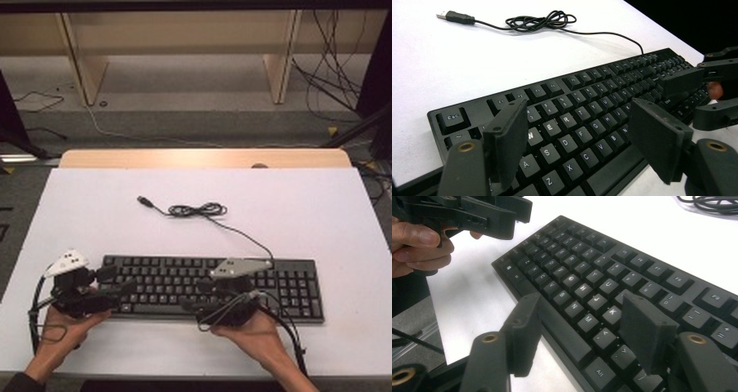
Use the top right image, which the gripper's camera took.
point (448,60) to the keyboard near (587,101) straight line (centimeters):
16.1
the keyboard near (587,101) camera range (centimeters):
19.3
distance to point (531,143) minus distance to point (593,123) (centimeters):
-3.3
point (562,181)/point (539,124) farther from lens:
point (539,124)
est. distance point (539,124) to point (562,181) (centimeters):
5.1
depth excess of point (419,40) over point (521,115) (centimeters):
11.3
